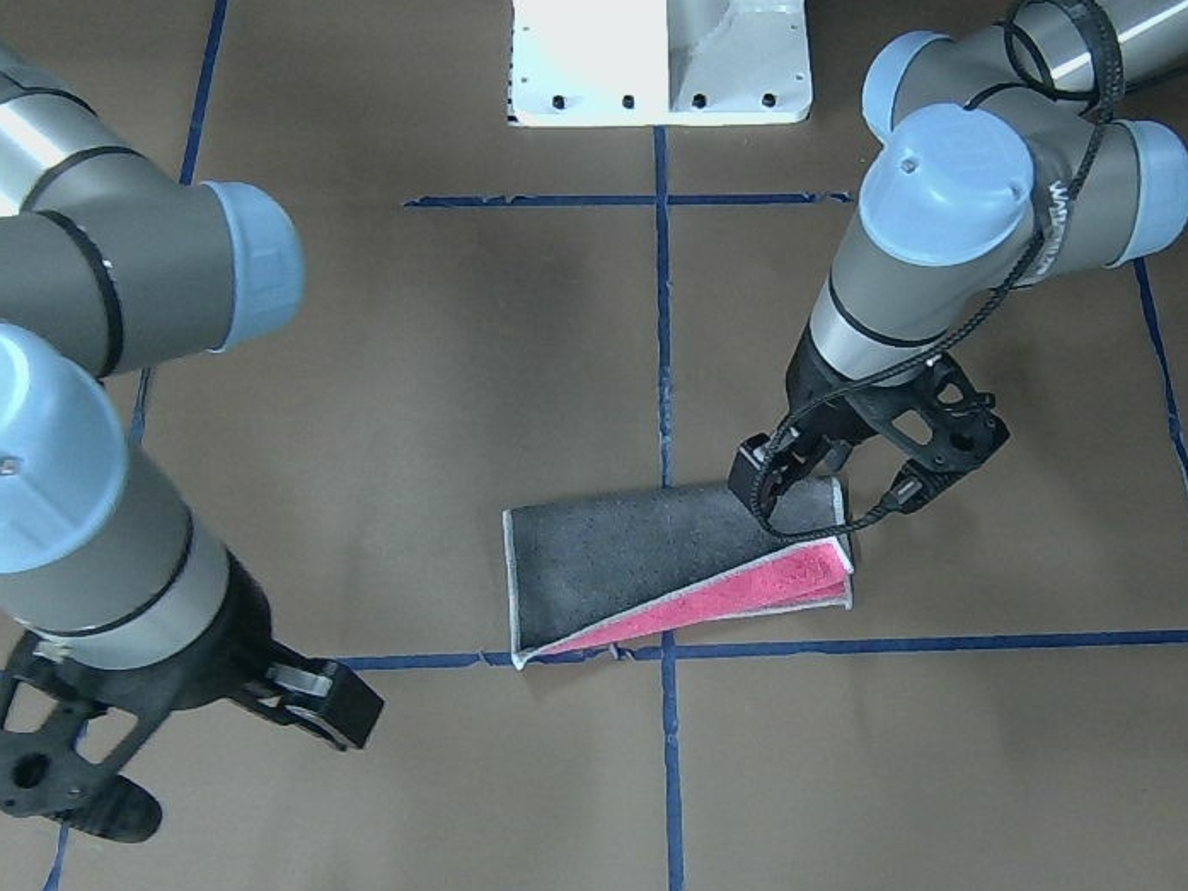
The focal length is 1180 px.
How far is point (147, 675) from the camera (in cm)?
50.3
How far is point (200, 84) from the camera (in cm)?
102.2
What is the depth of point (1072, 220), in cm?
60.1
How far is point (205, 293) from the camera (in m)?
0.524
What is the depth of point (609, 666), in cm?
82.8
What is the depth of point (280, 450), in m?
0.886
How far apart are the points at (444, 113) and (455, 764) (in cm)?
56.7
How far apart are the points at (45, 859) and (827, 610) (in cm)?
53.9
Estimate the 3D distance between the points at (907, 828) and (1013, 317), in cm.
42.6
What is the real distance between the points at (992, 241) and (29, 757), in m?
0.490
